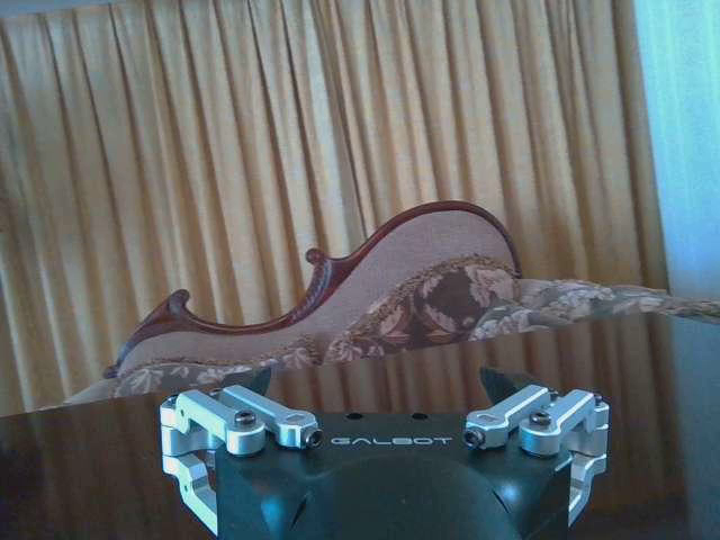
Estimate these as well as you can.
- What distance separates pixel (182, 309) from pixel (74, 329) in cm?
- Estimated: 93 centimeters.
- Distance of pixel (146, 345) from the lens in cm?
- The depth is 170 centimeters.
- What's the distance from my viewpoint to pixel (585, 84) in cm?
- The depth is 230 centimeters.
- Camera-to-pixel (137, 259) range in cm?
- Maybe 226 centimeters.
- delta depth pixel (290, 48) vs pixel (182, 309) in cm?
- Pixel (290, 48) is farther by 45 centimeters.
